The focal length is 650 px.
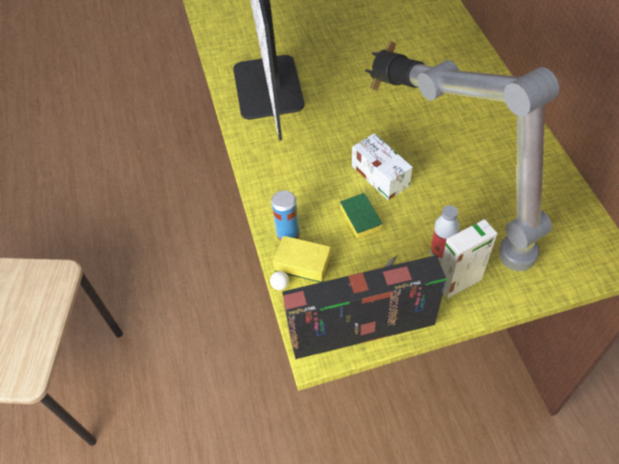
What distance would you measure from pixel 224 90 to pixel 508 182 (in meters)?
0.779

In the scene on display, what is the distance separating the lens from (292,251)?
1.412 meters

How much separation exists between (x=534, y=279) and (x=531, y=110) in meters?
0.430

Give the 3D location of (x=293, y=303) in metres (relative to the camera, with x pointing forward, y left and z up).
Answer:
(1.170, 0.028, -0.128)

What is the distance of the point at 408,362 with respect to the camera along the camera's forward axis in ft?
7.238

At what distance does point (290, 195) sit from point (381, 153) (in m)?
0.267

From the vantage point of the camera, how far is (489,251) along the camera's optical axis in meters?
1.298

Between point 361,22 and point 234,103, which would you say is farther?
point 361,22

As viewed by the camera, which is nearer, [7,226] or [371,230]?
[371,230]

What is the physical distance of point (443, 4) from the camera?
191.9 centimetres

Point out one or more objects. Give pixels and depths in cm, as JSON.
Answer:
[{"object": "box", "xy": [381, 166], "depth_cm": 149.1}, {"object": "sponge", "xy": [302, 259], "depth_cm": 140.0}]

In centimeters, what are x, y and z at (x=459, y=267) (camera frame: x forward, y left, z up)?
(127.8, -29.3, -6.9)

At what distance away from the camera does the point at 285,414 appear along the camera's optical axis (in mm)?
2125

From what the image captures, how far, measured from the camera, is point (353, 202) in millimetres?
1498

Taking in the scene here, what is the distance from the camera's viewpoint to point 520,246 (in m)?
1.332

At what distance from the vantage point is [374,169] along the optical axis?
1501 mm

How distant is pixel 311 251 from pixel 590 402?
1243mm

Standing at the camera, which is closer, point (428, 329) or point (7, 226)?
point (428, 329)
